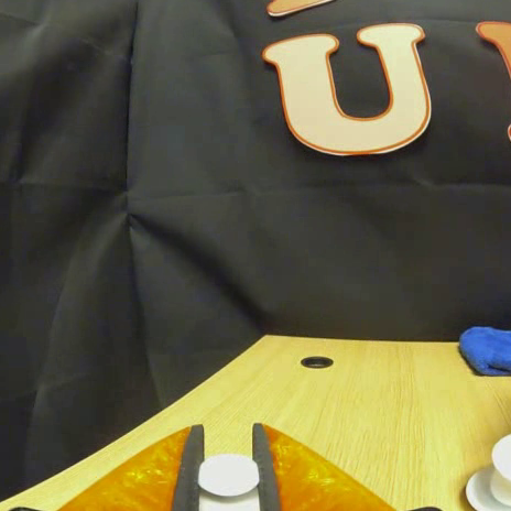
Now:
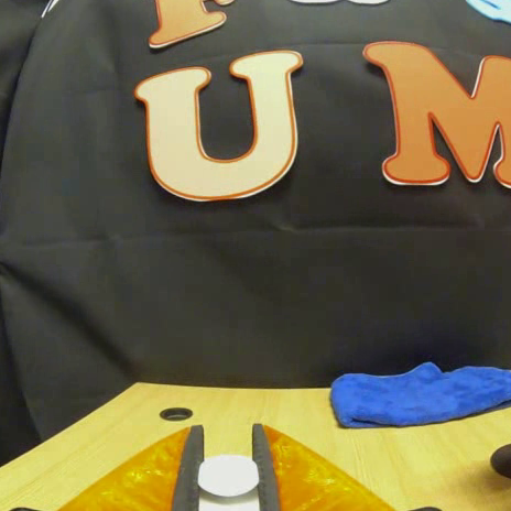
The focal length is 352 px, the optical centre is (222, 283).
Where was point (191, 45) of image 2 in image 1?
[310, 15]
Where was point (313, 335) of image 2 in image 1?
[447, 290]
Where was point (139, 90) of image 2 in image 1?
[267, 53]
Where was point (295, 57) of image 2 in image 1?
[417, 30]
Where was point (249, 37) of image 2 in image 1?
[365, 10]
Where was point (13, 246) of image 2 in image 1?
[144, 199]
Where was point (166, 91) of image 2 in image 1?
[296, 55]
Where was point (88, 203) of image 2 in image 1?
[226, 157]
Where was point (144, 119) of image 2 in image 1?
[276, 80]
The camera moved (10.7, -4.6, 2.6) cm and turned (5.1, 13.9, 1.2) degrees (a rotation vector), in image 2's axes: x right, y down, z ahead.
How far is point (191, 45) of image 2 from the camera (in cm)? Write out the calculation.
Match in image 1: (310, 15)
Lens distortion: too large to triangulate
Depth by eye ≈ 58.2 cm
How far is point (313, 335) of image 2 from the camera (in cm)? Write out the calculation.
Match in image 1: (447, 290)
Lens distortion: too large to triangulate
Depth by eye ≈ 61.4 cm
